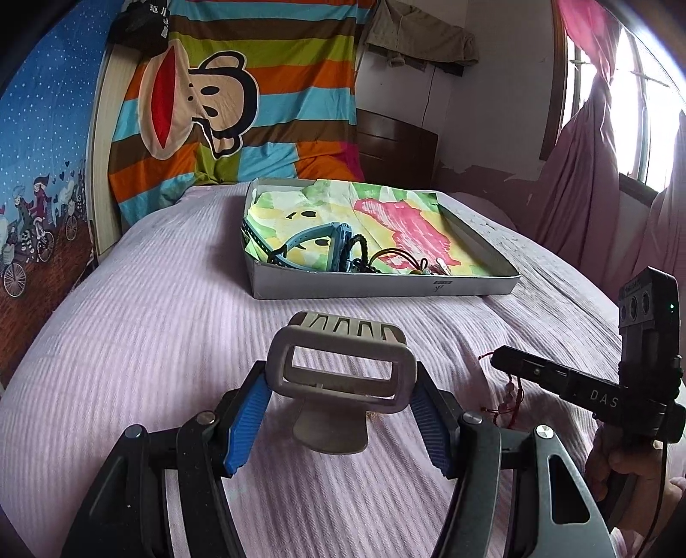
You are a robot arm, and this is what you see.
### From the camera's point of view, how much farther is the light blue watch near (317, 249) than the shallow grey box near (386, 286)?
0.056 meters.

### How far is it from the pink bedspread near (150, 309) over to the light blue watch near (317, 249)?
0.193 meters.

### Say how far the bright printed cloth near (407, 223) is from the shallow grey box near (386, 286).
0.223 meters.

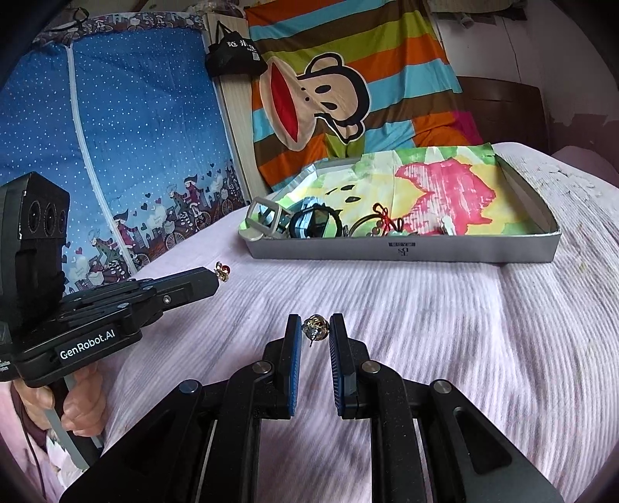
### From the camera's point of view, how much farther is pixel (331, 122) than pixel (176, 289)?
1.059 meters.

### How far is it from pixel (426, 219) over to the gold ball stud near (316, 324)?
0.200 meters.

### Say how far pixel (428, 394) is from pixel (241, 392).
0.062 meters.

